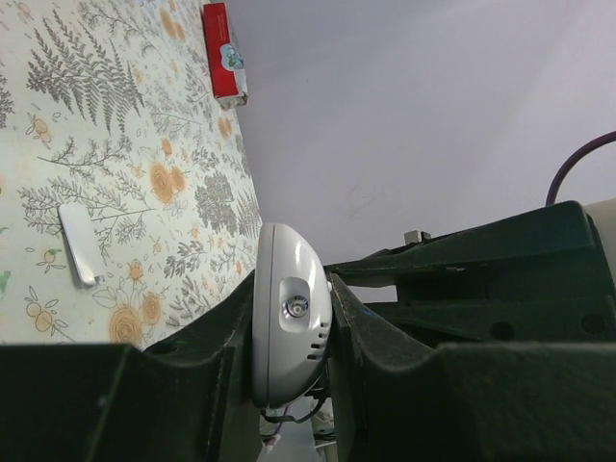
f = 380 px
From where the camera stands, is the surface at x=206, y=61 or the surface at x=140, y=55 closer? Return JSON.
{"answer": "surface at x=140, y=55"}

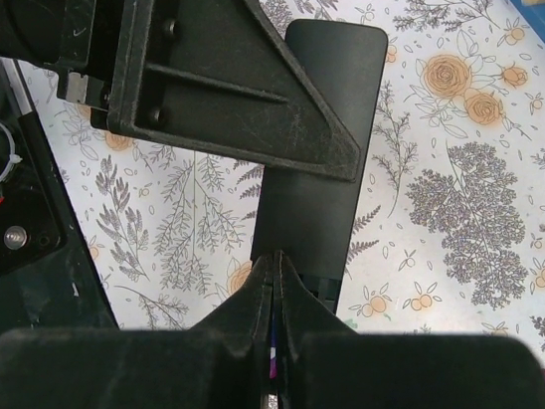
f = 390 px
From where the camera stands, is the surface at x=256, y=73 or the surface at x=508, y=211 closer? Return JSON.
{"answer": "surface at x=256, y=73"}

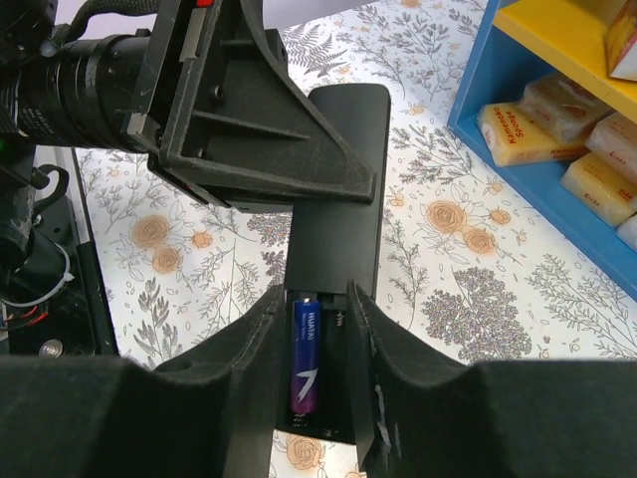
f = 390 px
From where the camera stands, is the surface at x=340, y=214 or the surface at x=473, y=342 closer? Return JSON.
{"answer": "surface at x=340, y=214"}

